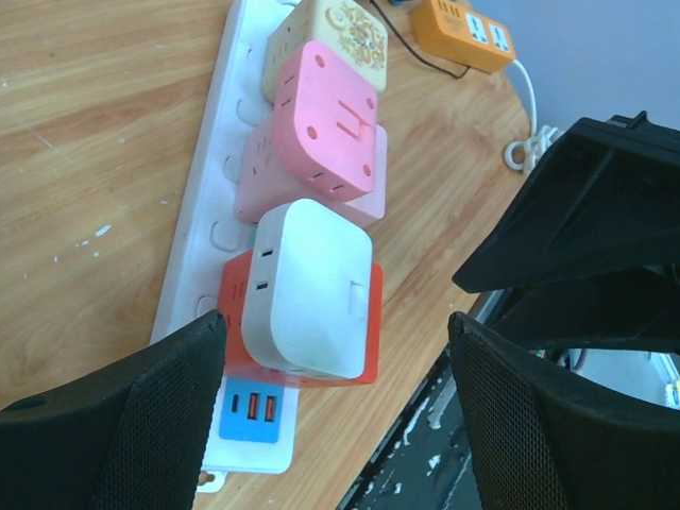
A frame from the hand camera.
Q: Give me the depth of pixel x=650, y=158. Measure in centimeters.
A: 16.2 cm
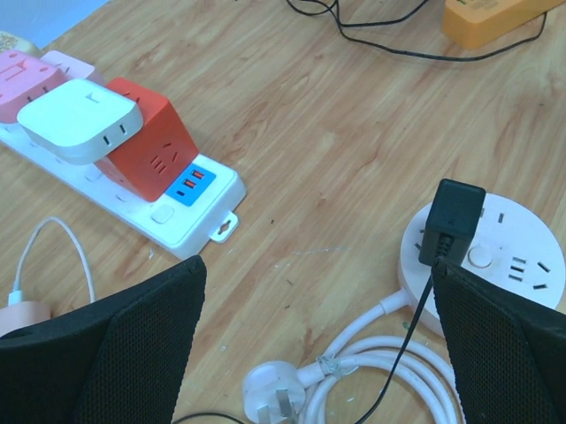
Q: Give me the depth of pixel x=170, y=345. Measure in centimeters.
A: 11.9 cm
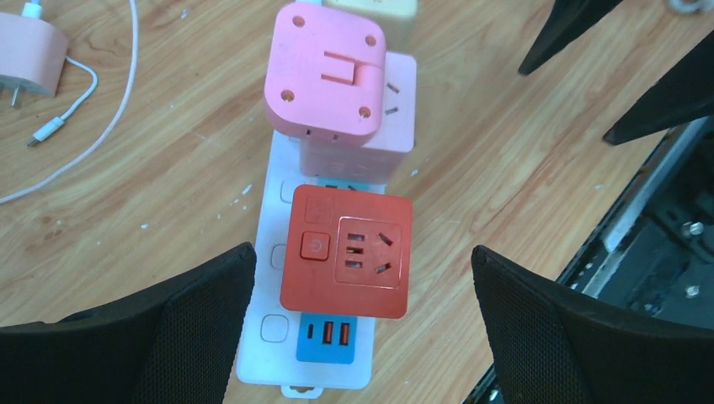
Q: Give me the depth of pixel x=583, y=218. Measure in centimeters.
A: 30.1 cm
